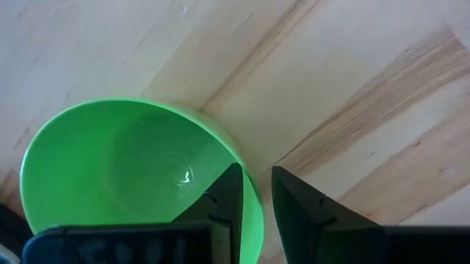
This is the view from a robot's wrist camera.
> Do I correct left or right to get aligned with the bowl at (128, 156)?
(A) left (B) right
(A) left
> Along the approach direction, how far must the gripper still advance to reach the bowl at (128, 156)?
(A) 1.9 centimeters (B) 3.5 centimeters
(B) 3.5 centimeters
